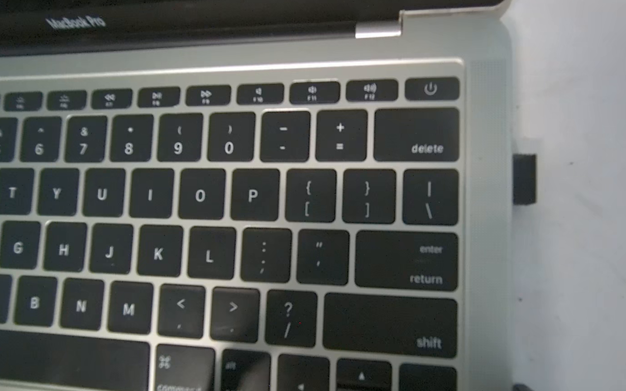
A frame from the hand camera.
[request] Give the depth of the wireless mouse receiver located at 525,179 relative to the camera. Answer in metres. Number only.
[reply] 0.092
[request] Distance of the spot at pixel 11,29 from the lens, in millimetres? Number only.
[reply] 137
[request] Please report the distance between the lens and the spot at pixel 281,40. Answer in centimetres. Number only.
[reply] 11.5
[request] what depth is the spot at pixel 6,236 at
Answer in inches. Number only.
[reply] 5.0
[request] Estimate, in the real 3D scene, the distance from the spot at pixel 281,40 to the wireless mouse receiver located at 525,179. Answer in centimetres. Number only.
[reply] 9.4
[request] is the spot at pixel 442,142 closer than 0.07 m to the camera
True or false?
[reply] false
